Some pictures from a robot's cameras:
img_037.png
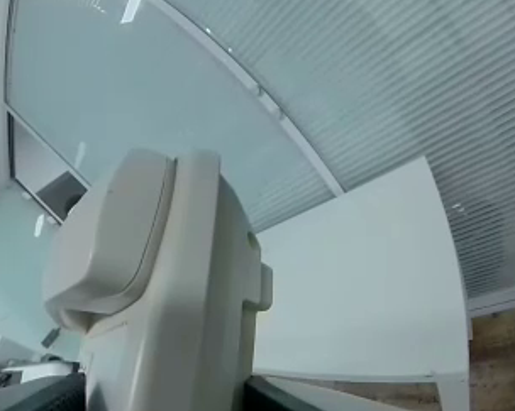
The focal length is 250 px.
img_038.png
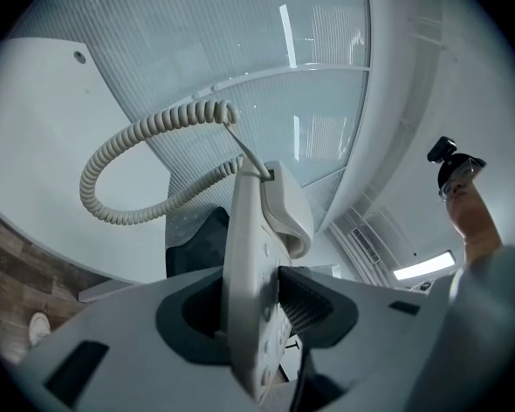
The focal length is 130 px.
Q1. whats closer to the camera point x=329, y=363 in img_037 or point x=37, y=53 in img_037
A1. Point x=329, y=363 in img_037, by the look of it.

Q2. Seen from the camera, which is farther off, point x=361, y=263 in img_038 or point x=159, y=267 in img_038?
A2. The more distant is point x=361, y=263 in img_038.

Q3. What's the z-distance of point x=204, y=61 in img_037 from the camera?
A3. I'd say 77.3 centimetres.

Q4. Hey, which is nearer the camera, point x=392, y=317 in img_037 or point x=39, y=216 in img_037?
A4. Point x=392, y=317 in img_037 is nearer the lens.

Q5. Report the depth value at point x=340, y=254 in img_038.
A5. I'd say 274.6 centimetres.

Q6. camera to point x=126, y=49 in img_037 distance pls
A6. Around 78.5 centimetres.

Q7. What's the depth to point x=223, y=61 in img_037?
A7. About 75.0 centimetres.

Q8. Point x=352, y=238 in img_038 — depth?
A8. Roughly 241.0 centimetres from the viewpoint.

